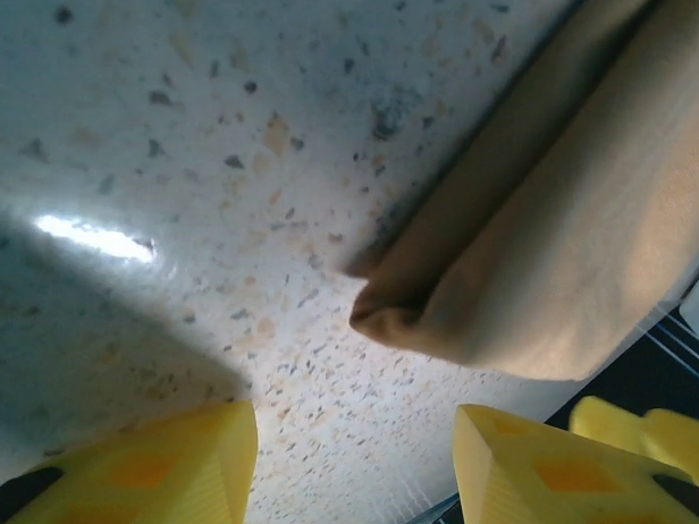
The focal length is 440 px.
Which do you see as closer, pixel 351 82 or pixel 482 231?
pixel 351 82

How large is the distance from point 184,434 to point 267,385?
0.024 m

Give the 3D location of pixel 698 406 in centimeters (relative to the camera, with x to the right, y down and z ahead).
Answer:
(45.0, 18.6, 56.4)

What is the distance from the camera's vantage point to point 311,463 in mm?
151

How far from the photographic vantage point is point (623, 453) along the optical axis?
6.9 centimetres

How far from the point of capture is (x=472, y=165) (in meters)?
0.077

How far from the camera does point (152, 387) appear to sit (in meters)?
0.074

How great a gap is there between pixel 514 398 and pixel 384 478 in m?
0.122

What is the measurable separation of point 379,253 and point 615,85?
48mm

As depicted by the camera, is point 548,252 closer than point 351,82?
No

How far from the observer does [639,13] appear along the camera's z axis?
6.8cm

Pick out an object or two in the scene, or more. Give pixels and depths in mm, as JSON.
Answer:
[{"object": "tan t-shirt", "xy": [553, 242], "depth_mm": 77}]

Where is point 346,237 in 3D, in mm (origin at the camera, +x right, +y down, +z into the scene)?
(0, -4, 77)

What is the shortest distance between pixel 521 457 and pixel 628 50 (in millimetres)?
66

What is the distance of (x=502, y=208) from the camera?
0.076 meters

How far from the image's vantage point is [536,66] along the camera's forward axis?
7.2cm

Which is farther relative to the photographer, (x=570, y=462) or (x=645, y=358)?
(x=645, y=358)

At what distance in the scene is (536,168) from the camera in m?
0.075
